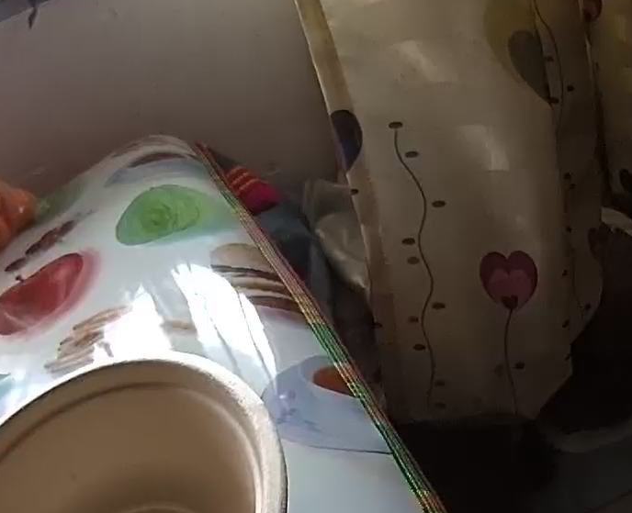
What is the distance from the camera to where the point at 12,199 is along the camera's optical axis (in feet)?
1.516

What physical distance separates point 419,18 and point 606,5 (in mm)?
374

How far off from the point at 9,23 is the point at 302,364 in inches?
20.34

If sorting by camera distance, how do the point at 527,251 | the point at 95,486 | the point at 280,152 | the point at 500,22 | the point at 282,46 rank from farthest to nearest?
1. the point at 280,152
2. the point at 282,46
3. the point at 527,251
4. the point at 500,22
5. the point at 95,486

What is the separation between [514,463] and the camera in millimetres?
528

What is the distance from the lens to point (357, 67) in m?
0.380

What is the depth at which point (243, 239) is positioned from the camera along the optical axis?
0.355 metres

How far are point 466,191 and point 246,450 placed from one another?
0.280m

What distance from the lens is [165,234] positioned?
1.199 ft

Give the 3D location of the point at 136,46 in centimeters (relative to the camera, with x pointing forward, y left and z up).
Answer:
(56.6, 18.3, 23.7)

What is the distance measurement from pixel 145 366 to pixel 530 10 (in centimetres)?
31.5

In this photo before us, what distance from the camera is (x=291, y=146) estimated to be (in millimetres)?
667

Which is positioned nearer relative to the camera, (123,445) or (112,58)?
(123,445)

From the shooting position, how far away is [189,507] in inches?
6.74

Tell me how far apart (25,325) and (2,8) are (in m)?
0.397

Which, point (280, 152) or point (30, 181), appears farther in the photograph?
point (280, 152)

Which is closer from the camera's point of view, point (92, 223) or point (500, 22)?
point (500, 22)

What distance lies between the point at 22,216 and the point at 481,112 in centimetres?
39.4

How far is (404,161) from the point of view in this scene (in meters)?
0.392

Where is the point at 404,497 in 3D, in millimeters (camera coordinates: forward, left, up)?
(182, -32, -82)

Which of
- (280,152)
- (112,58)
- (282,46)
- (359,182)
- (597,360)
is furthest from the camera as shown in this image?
(280,152)

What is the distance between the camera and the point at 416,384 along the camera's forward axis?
42.8 centimetres

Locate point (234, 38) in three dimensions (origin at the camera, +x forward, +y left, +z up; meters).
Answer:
(0.594, 0.081, 0.247)
